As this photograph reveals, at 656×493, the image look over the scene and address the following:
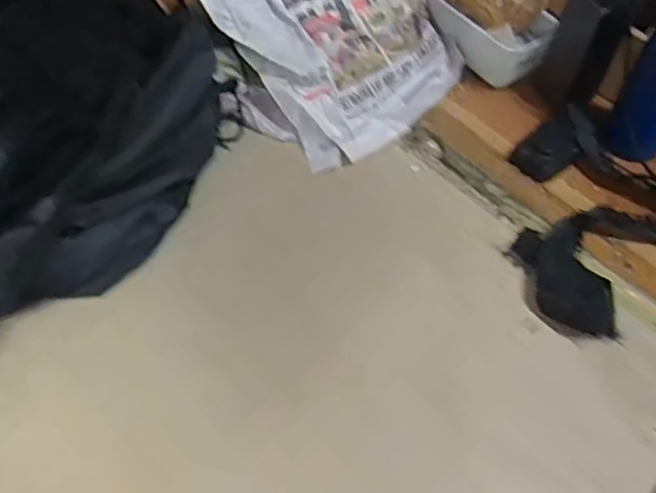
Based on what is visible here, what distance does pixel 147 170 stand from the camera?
0.54 meters

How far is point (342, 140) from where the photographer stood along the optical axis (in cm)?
63.3

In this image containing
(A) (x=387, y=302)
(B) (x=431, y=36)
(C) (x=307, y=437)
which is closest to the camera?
(C) (x=307, y=437)

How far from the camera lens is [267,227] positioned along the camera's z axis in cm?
57.6

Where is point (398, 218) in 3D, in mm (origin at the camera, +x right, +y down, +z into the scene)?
(66, -27, 595)

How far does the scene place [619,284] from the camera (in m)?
0.54

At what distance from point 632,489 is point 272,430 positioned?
0.26 metres

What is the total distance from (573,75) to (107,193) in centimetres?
46.6

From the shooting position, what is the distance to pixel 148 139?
528mm

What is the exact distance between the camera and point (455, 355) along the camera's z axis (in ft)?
1.68

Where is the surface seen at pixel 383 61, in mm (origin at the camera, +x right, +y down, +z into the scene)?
(58, -193, 658)

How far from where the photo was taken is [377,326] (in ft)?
1.73

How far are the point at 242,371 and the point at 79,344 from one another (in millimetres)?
129

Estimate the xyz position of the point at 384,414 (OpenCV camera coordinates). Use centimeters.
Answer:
(4.5, 13.1, 49.9)

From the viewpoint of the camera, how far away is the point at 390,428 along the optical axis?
0.49 m

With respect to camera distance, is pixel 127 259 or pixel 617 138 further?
pixel 617 138

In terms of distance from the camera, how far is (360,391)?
0.51 m

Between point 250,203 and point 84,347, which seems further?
point 250,203

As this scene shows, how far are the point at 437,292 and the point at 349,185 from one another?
0.14m

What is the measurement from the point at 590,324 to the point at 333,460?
0.786 ft

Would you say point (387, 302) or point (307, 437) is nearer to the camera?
point (307, 437)

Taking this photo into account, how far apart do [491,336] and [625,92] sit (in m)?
0.30

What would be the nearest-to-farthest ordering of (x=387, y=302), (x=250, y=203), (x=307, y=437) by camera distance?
(x=307, y=437)
(x=387, y=302)
(x=250, y=203)
